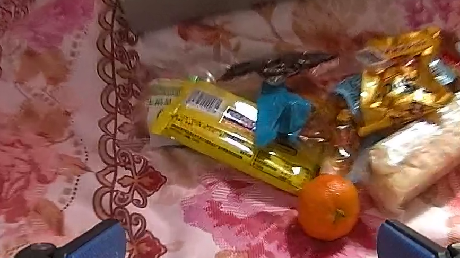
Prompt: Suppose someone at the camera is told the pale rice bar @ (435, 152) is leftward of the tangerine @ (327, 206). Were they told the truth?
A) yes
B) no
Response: B

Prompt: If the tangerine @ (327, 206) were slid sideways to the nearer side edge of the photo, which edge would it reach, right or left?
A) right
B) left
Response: A

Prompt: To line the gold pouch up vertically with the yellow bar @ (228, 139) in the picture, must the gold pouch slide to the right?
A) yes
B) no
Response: B

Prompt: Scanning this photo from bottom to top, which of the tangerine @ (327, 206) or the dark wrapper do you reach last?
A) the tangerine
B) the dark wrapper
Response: B

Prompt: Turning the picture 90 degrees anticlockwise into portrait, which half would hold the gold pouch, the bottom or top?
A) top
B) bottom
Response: A

